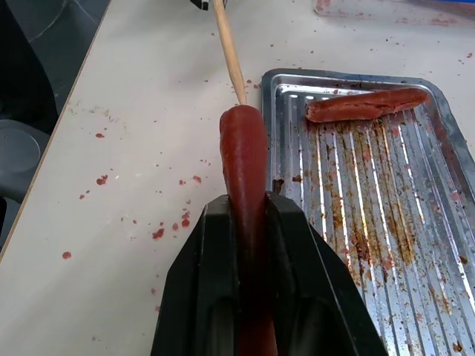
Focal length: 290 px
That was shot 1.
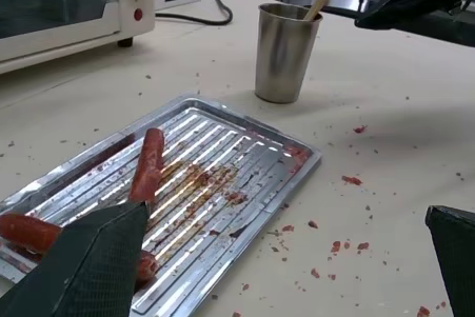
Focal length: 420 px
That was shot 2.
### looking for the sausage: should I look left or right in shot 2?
Left.

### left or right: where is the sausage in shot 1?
Right.

